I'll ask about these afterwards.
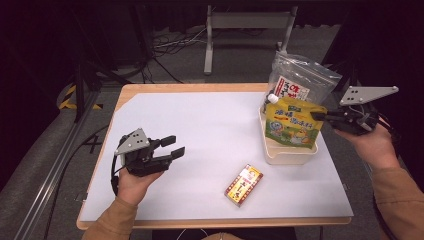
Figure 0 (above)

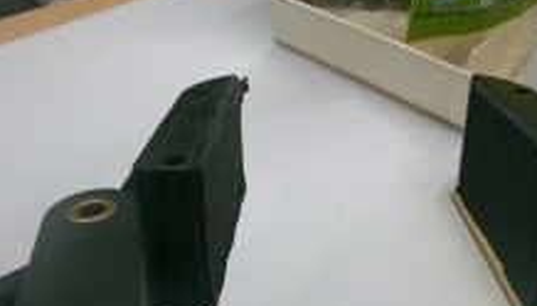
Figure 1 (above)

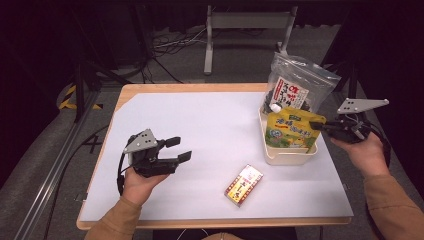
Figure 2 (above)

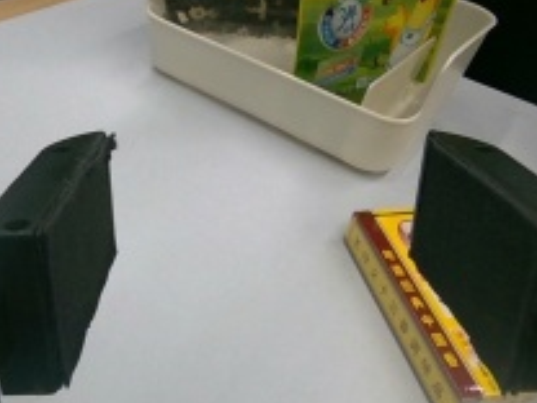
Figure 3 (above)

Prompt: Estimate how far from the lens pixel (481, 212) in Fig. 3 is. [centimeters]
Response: 9.2 cm

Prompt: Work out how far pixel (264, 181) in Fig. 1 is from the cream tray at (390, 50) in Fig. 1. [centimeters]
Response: 14.2 cm

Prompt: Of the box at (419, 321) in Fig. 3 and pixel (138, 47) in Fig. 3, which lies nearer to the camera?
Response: the box at (419, 321) in Fig. 3

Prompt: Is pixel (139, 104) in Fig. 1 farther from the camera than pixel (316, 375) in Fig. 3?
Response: yes

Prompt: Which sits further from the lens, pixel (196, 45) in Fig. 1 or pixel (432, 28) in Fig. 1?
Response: pixel (196, 45) in Fig. 1

